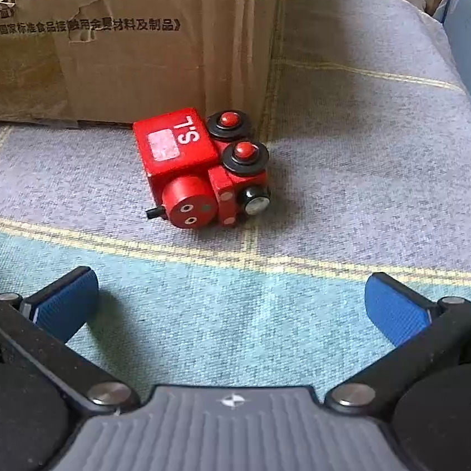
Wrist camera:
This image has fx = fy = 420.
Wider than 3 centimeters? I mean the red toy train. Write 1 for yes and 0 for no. 1
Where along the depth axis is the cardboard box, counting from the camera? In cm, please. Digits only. 17.6
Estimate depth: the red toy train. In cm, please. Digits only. 16.1
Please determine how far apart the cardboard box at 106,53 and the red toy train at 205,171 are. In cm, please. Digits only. 7.3
